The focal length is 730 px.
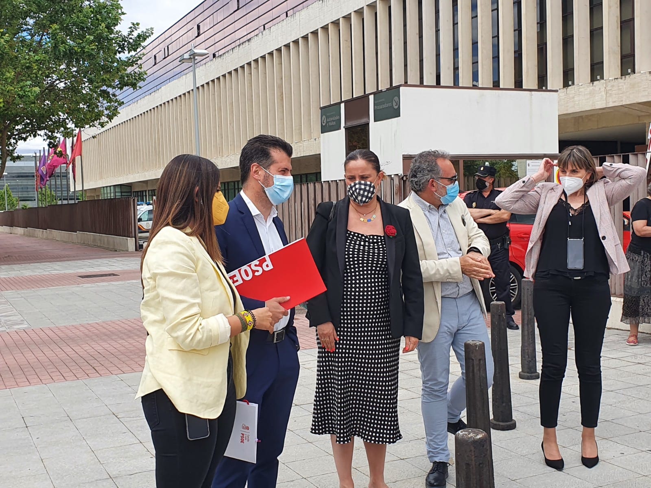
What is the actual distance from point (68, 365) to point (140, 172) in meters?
59.3

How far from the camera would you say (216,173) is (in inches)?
115

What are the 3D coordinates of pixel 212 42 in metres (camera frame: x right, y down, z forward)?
(-8.41, -15.10, 54.78)

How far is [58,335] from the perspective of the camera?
34.5ft

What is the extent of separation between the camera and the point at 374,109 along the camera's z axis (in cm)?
1322

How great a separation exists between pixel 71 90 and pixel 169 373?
26.6 metres

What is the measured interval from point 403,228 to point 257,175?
1.01 m

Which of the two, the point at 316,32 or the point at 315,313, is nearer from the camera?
the point at 315,313

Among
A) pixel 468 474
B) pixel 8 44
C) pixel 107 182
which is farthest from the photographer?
pixel 107 182

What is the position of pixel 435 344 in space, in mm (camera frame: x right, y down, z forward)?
(662, 605, 4422)

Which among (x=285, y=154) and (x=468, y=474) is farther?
(x=285, y=154)

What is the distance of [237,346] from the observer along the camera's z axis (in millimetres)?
3096

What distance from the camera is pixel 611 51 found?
79.6 ft

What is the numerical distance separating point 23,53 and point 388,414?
82.0 ft

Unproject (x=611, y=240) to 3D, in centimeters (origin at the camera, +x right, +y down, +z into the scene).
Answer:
(177, -2, 454)

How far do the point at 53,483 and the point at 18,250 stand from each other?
1266 inches

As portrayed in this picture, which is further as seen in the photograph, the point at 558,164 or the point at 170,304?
the point at 558,164

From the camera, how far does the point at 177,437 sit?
2713mm

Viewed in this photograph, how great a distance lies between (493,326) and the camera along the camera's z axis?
17.8 ft

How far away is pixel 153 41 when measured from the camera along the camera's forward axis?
69125mm

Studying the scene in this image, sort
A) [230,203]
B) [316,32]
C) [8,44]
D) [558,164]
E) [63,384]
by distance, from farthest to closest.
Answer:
[316,32], [8,44], [63,384], [558,164], [230,203]

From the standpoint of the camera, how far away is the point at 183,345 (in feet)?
8.82

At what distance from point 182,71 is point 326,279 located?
56.8m
